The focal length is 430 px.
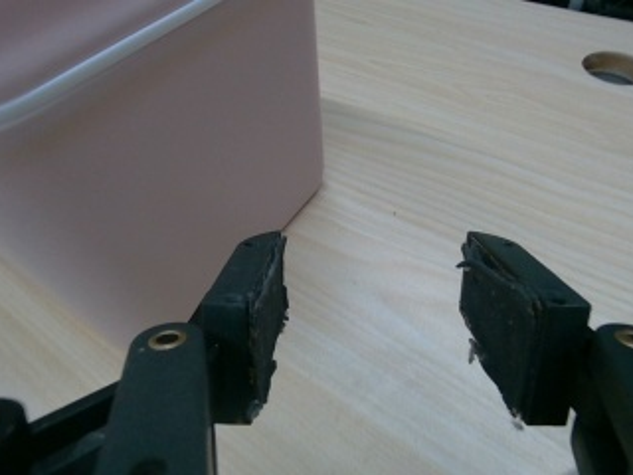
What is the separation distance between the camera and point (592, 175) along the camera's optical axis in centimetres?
25.0

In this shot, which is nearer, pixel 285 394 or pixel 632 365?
pixel 632 365

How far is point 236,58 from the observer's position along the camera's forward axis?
159 mm

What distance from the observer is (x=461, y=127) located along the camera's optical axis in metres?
0.286

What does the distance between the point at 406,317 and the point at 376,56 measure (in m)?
0.242

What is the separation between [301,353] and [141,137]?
0.365 feet

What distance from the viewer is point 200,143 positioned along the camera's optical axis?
0.160 meters

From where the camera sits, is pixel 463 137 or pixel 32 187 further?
pixel 463 137

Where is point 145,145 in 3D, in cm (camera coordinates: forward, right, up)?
(14.0, -5.4, 2.9)

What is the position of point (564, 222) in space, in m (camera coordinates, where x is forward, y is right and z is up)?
(0.228, 0.136, 0.008)

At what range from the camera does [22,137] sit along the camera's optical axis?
108mm

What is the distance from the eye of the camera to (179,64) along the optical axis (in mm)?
138

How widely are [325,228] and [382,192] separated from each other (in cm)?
4.2

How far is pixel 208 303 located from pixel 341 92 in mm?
279

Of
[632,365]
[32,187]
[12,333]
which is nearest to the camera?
[632,365]

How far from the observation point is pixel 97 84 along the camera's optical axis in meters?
0.118

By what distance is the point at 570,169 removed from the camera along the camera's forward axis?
0.254 metres
